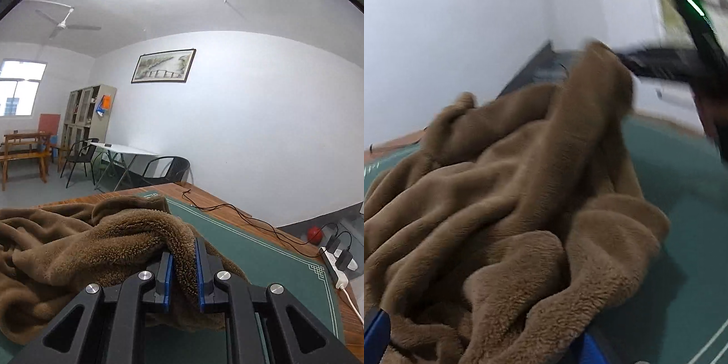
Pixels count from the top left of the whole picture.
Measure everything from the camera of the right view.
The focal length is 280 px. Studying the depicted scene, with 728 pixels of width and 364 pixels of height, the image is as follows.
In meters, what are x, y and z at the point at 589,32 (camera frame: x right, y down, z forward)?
(0.420, -1.225, 2.000)

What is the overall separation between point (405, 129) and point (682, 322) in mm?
2209

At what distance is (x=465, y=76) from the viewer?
6.872 ft

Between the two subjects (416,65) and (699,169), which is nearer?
(699,169)

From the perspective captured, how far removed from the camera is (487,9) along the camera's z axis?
1.986 m

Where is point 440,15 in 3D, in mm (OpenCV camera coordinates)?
(-714, -1384, 1802)

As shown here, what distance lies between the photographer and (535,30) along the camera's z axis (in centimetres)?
228.8

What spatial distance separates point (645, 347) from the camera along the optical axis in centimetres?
17.9

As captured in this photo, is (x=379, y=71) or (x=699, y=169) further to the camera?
(x=379, y=71)

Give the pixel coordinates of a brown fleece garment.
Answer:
(496, 220)

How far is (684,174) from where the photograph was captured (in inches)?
17.46

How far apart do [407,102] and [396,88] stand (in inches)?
6.10

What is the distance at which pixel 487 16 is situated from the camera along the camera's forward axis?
2.014 m

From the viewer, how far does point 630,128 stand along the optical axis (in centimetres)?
67.8

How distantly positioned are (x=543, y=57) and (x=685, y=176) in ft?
7.603

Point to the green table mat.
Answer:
(720, 273)

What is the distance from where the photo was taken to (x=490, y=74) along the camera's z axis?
7.261 ft

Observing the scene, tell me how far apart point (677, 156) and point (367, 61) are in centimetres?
208.6

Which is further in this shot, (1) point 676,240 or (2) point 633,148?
(2) point 633,148
